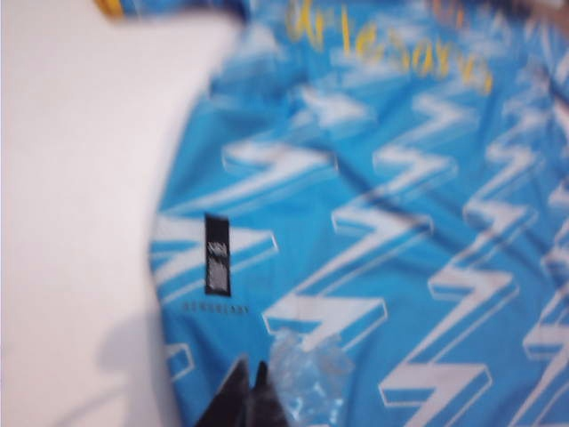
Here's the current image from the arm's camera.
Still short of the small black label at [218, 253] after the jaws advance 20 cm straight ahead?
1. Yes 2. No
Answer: 2.
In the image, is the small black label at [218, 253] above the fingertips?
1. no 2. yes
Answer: 2.
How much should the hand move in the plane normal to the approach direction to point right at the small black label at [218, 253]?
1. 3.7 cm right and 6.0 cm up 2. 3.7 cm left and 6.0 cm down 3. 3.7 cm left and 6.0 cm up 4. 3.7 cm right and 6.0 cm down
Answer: 2.
